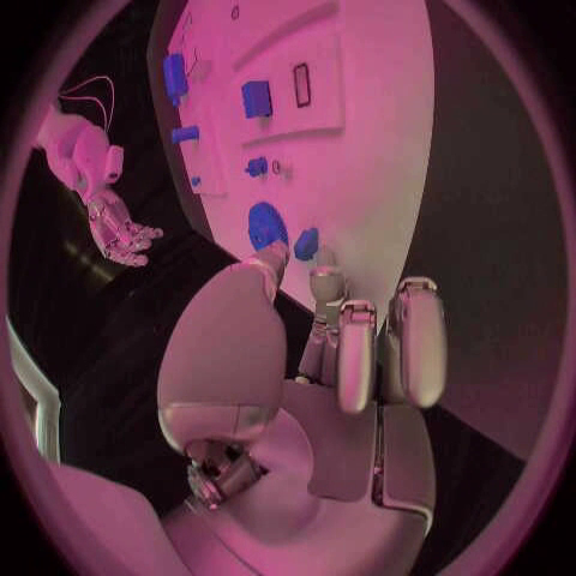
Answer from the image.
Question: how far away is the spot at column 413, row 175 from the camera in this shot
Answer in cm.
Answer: I'd say 6.6cm.

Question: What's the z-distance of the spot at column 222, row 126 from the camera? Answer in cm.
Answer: It's 14.3cm away.

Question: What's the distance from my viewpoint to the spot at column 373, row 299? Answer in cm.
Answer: Maybe 13.0cm.

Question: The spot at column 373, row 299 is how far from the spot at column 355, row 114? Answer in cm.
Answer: Close to 11.4cm.

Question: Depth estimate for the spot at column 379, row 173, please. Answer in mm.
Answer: The depth is 80mm.

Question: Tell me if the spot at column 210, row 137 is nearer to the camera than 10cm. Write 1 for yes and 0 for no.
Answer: 0

